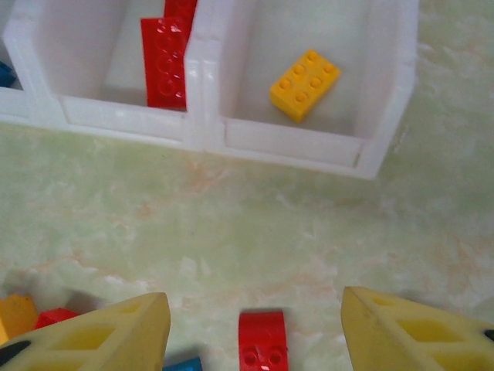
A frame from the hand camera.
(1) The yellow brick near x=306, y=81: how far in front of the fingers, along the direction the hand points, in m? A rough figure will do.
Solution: About 0.17 metres.
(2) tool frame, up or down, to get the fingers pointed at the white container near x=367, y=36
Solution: It's up.
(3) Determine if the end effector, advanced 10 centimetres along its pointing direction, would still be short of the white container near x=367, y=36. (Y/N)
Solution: Y
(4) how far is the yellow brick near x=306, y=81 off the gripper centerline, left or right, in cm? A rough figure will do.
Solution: Just about 4 centimetres to the right.
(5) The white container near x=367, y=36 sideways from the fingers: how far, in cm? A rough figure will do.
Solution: Roughly 10 centimetres to the right.
